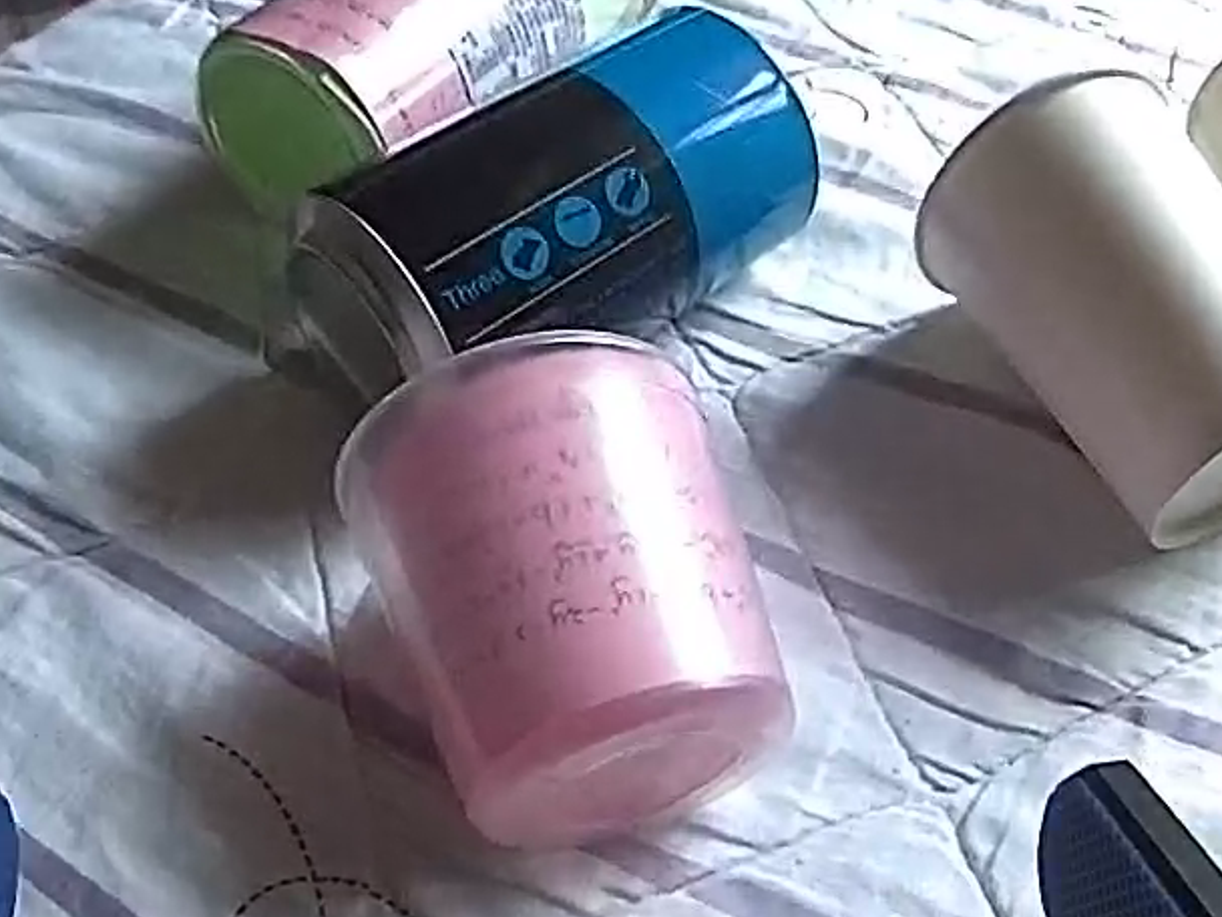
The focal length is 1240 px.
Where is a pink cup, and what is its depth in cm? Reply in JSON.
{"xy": [541, 513], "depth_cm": 19.1}
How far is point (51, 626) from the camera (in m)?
0.24
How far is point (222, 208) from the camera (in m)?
0.33
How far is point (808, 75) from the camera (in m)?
0.36
